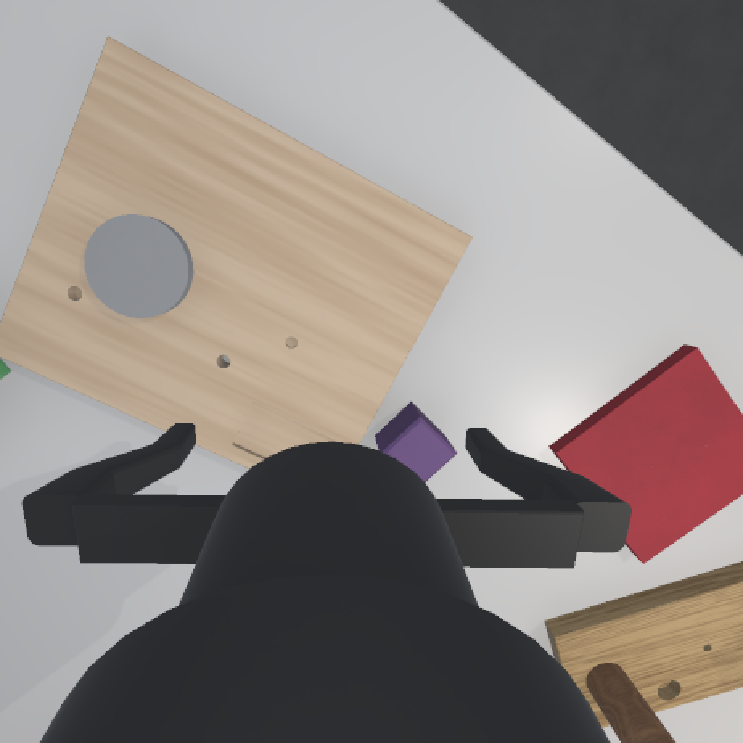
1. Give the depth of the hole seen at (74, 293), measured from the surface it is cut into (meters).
0.007 meters
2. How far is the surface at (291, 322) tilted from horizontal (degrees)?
0 deg
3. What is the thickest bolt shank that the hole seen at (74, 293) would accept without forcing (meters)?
0.007 meters
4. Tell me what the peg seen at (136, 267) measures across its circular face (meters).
0.045 meters
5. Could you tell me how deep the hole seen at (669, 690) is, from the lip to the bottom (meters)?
0.007 meters
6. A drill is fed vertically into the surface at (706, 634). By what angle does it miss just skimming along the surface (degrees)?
90 deg
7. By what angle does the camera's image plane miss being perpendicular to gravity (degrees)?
15 deg
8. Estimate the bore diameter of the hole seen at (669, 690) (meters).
0.014 meters
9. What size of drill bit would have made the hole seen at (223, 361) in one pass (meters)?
0.007 meters
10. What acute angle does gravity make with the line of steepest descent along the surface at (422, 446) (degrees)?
90 deg
